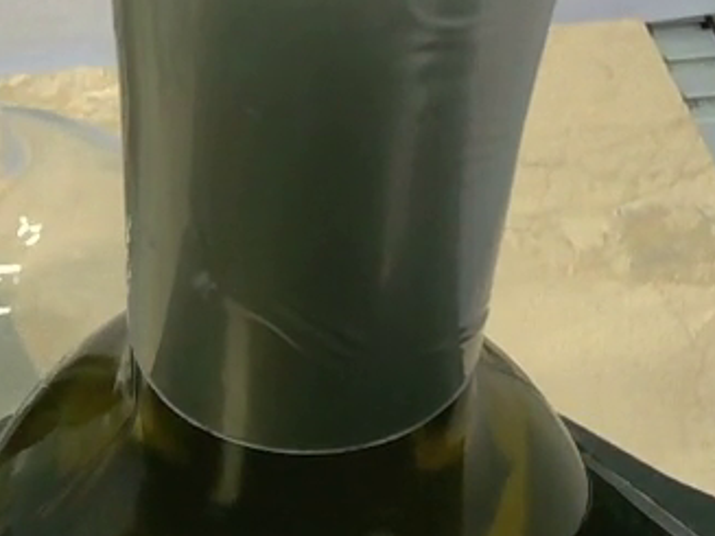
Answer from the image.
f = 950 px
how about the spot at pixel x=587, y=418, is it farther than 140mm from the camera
Yes
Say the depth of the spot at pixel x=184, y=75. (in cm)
Maybe 6.2cm.
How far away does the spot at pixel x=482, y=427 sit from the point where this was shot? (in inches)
Estimated at 3.4in.
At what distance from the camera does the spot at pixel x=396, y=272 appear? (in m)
About 0.070m.
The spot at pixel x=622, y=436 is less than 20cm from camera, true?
No
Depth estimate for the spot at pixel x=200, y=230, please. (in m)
The depth is 0.069m.
